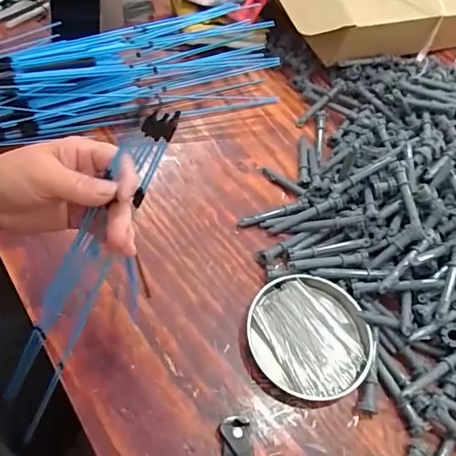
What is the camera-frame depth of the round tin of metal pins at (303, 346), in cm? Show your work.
Edges: (246, 339), (376, 339)
Actual span parallel to the image plane ~ 14.3 cm
Span in the image = 376 - 246 = 130 px
Focal length ~ 490 px
Depth = focal length * actual span / span in the image = 490 * 14.3 / 130 = 53.9 cm
